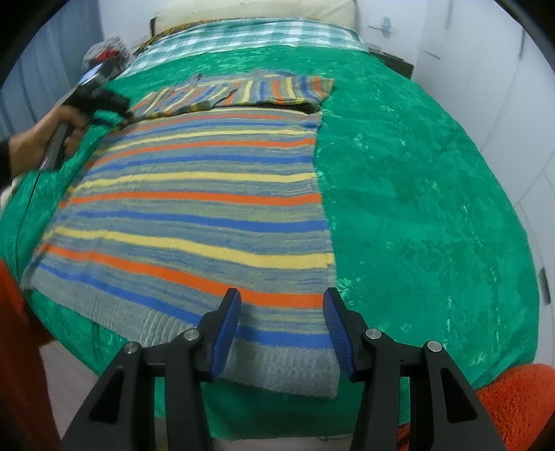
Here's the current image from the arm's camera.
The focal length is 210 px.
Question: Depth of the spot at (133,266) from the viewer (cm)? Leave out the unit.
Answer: 14.8

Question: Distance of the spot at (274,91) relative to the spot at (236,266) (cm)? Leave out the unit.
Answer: 32.8

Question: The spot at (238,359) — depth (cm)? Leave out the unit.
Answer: 11.7

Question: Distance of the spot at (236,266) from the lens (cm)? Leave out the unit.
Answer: 15.0

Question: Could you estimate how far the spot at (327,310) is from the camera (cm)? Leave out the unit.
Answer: 11.1

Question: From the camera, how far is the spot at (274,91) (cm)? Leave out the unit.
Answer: 31.8

